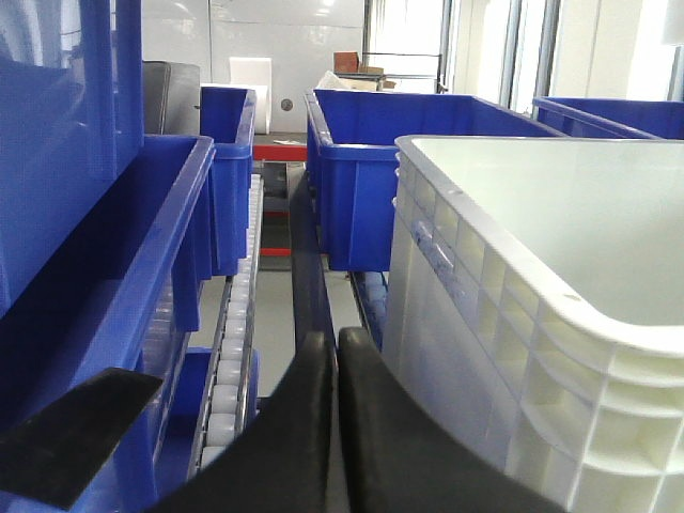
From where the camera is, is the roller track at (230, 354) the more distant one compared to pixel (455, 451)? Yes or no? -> Yes.
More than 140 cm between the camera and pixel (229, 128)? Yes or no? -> No.
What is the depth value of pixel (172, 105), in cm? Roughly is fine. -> I'd estimate 80 cm.
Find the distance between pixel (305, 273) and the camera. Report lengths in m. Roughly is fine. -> Estimated at 0.64 m.
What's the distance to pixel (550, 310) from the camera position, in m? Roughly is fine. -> It's roughly 0.18 m from the lens.
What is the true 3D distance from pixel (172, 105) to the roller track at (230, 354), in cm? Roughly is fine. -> 44 cm
